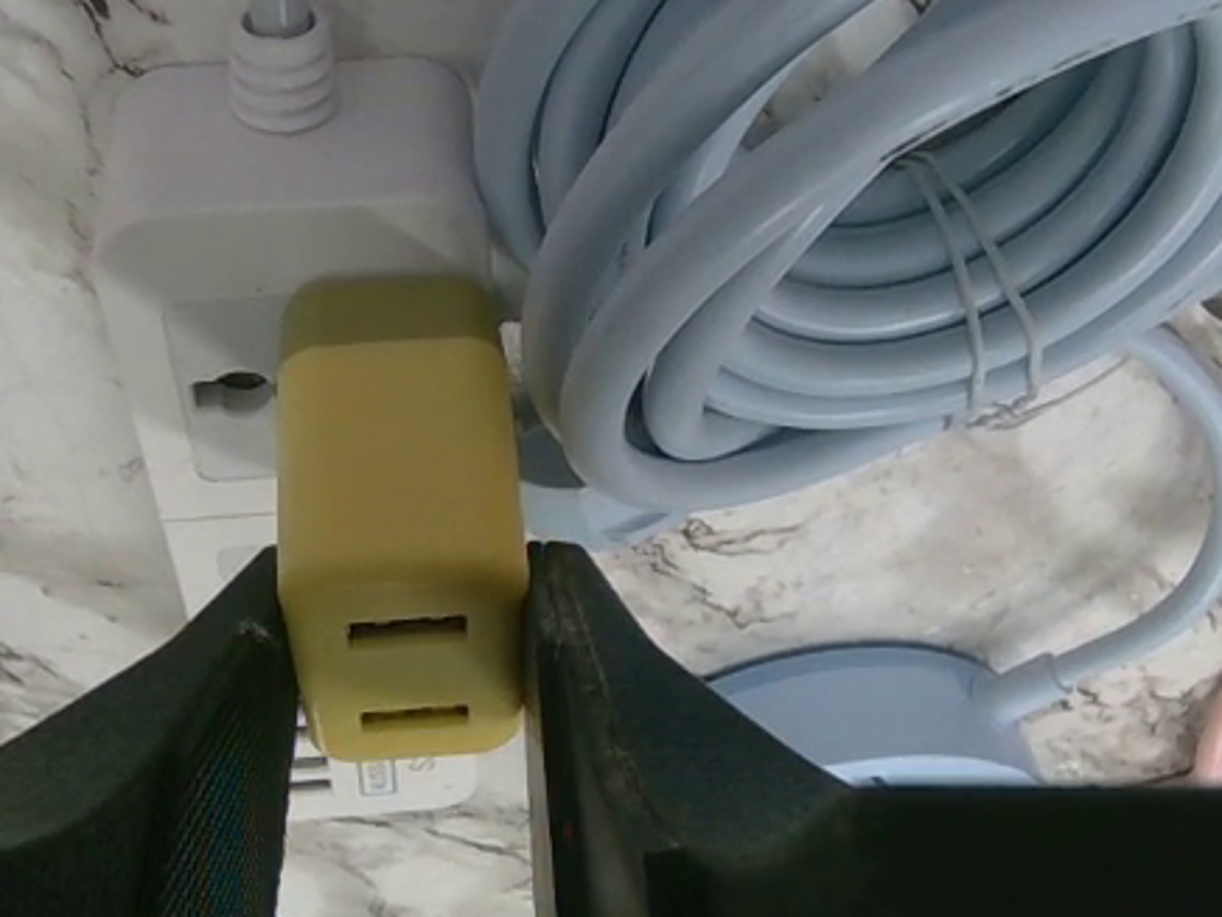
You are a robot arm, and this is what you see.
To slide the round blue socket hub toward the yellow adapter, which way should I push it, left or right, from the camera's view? Left.
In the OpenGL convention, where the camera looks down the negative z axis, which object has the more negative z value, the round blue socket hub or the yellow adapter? The round blue socket hub.
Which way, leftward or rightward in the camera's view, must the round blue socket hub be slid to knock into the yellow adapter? Leftward.
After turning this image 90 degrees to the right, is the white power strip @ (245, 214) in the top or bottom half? Top.
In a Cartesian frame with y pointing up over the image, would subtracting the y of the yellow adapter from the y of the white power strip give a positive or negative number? Positive.
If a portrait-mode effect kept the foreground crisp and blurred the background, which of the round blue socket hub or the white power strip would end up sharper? The white power strip.
